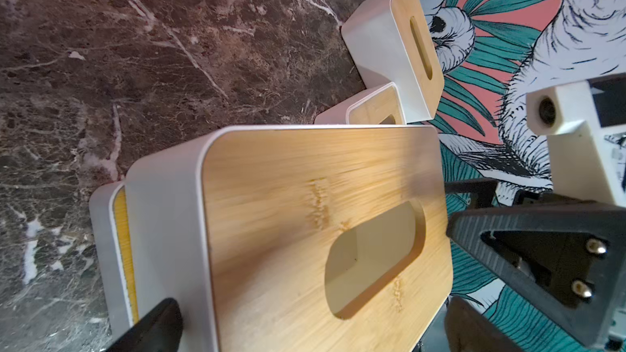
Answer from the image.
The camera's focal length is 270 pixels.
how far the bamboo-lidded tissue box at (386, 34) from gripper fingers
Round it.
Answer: Roughly 42 cm
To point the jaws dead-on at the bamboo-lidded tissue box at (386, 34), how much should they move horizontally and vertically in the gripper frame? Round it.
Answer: Right by 12 cm / up by 6 cm
